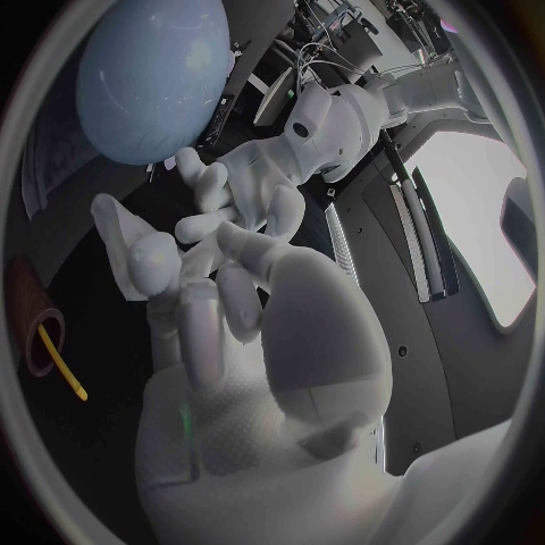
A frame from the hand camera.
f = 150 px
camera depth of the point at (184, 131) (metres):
0.1
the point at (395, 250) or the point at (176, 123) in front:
point at (176, 123)
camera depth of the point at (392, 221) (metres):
1.5
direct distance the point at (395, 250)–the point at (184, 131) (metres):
1.9
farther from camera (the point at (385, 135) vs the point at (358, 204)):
point at (358, 204)
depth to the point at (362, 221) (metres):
1.9
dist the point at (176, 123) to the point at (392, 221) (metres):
2.1
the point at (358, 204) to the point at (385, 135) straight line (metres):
2.0
